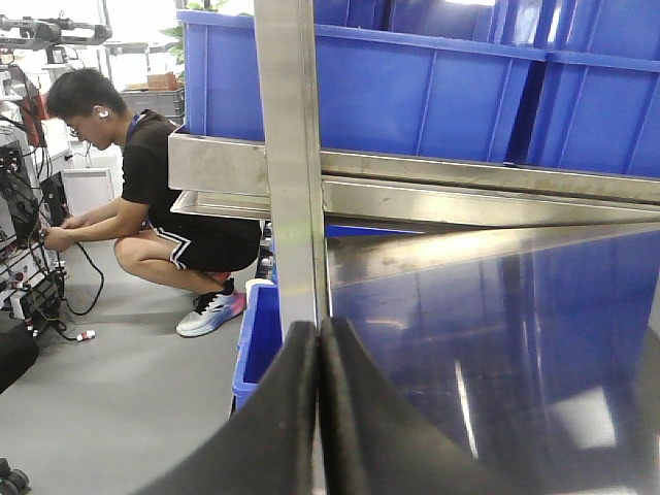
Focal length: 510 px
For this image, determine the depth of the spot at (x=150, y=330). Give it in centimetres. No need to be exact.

194 cm.

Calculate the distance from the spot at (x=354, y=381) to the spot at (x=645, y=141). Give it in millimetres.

778 mm.

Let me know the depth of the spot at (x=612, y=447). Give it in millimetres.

294 mm.

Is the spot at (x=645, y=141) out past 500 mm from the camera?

Yes.

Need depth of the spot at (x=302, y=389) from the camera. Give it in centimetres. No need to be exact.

9 cm.

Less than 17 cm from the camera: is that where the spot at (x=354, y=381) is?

Yes.

